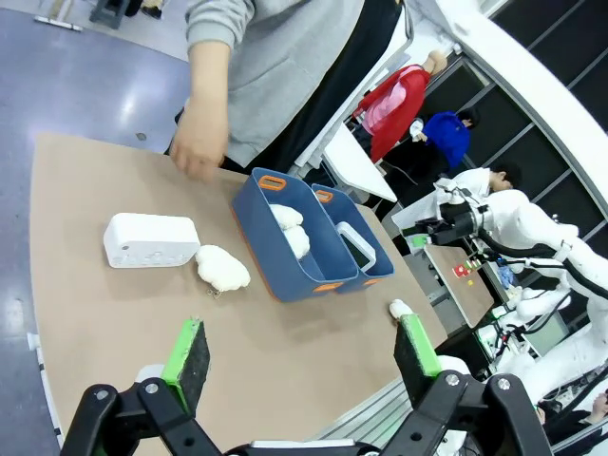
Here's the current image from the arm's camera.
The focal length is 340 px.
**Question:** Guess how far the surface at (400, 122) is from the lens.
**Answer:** 2485 mm

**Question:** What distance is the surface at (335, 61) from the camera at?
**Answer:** 736 mm

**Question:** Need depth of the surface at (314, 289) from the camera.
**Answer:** 637 mm

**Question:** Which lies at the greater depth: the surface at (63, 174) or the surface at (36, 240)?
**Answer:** The surface at (63, 174)

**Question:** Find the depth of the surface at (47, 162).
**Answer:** 436 mm

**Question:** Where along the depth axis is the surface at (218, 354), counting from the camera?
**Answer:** 478 mm

